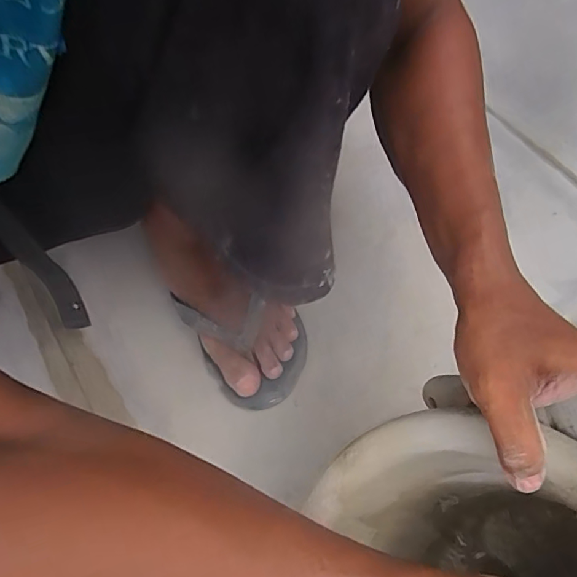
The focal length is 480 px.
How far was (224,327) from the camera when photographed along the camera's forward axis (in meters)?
0.464

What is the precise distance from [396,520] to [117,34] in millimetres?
318

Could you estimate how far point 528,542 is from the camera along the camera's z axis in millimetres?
330

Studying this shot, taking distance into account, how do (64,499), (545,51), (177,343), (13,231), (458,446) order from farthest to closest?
(545,51) > (177,343) > (13,231) > (458,446) > (64,499)

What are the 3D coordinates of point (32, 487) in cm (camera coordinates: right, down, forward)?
(-9.4, 7.5, 18.9)

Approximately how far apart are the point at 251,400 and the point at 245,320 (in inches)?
3.00

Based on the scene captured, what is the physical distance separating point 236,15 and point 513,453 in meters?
0.214

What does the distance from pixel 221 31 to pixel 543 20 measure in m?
0.687

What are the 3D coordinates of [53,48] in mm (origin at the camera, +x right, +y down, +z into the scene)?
(-97, -100, 231)

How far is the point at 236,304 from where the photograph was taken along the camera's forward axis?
1.545ft

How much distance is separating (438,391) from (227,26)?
230 mm

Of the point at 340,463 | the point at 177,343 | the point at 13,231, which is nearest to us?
the point at 340,463

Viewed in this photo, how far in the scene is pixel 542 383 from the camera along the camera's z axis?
21.2cm

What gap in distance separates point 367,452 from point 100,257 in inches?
14.71

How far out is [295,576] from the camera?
20.6cm

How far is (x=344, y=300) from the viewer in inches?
20.49

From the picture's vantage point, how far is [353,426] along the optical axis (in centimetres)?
44.3

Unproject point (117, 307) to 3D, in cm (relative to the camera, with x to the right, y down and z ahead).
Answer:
(-17.4, 2.4, 53.5)

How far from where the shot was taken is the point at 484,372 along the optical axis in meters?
0.216

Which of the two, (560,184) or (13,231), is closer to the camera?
(13,231)

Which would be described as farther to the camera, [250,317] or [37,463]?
[250,317]

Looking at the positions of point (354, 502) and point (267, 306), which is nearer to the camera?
point (354, 502)

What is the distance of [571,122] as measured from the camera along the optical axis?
1.927 ft
